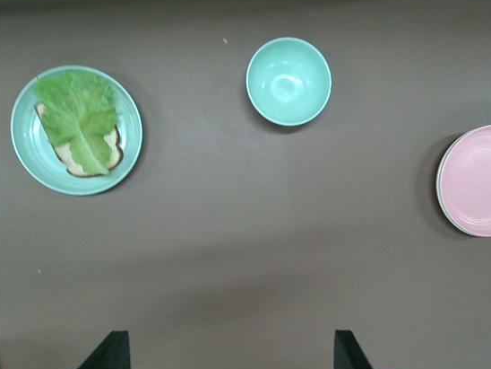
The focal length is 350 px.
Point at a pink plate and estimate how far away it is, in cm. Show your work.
Position in the image: (488, 179)
Endpoints: (486, 126), (486, 236)
Apparent size = 236 − 126 = 110 px
Actual size ≈ 19.6 cm
Depth = focal length × actual size ÷ apparent size = 350 × 19.6 ÷ 110 = 62.4 cm
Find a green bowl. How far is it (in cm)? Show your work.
Position in the image: (288, 82)
Endpoints: (288, 37), (288, 127)
Apparent size = 127 − 37 = 90 px
Actual size ≈ 14.2 cm
Depth = focal length × actual size ÷ apparent size = 350 × 14.2 ÷ 90 = 55.2 cm
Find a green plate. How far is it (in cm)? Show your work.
Position in the image: (23, 149)
Endpoints: (10, 130), (142, 130)
Apparent size = 142 − 10 = 132 px
Actual size ≈ 20.5 cm
Depth = focal length × actual size ÷ apparent size = 350 × 20.5 ÷ 132 = 54.4 cm
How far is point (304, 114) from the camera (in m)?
0.574
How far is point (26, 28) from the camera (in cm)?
55.0
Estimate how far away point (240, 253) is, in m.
0.605
